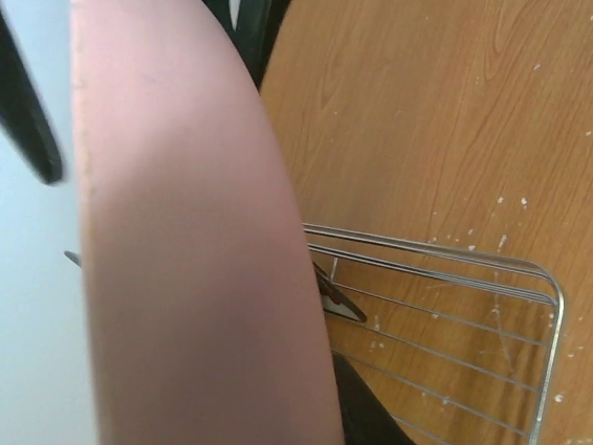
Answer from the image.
Input: Estimate the distance that separates the spot at pixel (441, 356) and the spot at pixel (225, 245). Answer in centimeters. Round it. Digits only.
Output: 32
Input: Work out how far the spot at pixel (487, 355) is from the camera's viewpoint. Answer in centimeters. Round it. Digits only.
Output: 32
Input: distance from camera to the spot at pixel (225, 245), in centimeters? Round it. Digits only.
Output: 7
Input: What is the distance between the camera and the spot at pixel (441, 356), in centimeters? Round it. Digits only.
Output: 34
